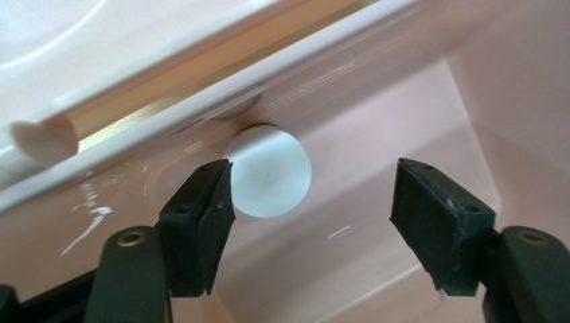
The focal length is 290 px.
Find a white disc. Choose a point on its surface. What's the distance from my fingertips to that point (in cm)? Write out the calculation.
Where the fingertips would meet: at (310, 181), depth ≈ 11.4 cm
White disc: at (268, 170), depth ≈ 12.7 cm
Ahead = object depth - fingertip depth = 12.7 - 11.4 = 1.3 cm
Right of the fingertips ≈ -1.7 cm
Down from the fingertips ≈ -0.4 cm
Straight-line distance = √(ahead² + right² + down²) = √(1.3² + (-1.7)² + (-0.4)²) = 2.2 cm
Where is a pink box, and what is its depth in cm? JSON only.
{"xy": [377, 121], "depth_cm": 18.7}
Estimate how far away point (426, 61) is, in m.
0.185
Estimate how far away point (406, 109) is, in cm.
18.8
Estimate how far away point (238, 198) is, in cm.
12.8
